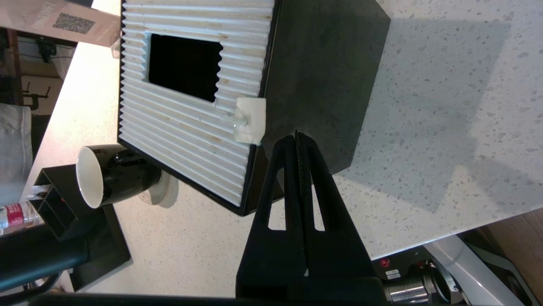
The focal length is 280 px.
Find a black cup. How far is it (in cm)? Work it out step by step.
Position in the image: (116, 173)
Edge pixels: (110, 144), (125, 199)
Apparent size = √((125 − 110)² + (199 − 144)²) = 57 px
True size ≈ 8.2 cm
Distance = focal length × true size / apparent size = 280 × 8.2 / 57 = 40.3 cm
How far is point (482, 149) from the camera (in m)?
0.201
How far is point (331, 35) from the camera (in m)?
0.155
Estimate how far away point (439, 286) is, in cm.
80.1
